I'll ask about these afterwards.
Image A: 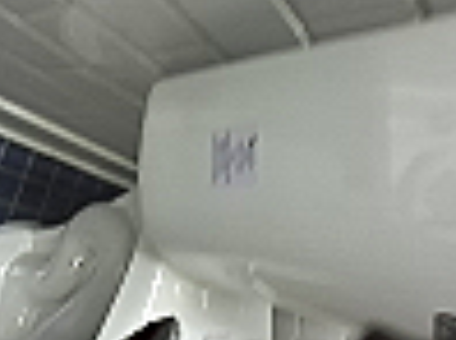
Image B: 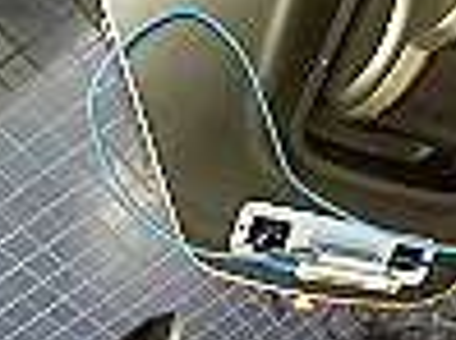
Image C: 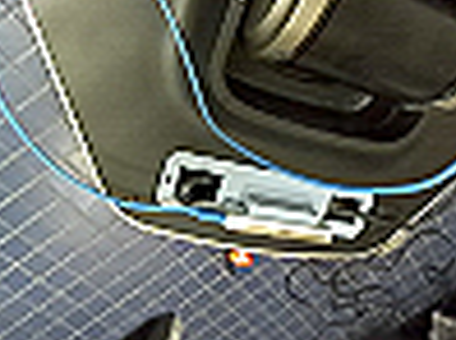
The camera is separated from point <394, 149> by 38 cm.
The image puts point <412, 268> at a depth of 103 cm.
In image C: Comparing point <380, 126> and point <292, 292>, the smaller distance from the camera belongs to point <380, 126>.
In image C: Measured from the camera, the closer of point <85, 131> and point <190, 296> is point <85, 131>.
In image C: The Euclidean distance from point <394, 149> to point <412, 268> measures 77 cm.
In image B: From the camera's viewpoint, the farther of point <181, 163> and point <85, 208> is point <85, 208>.
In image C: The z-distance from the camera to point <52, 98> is 63 cm.
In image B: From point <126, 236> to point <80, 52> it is 32 cm.
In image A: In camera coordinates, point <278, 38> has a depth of 35 cm.
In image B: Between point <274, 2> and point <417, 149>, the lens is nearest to point <274, 2>.
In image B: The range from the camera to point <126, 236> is 74 cm.
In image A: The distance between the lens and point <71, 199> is 81 cm.
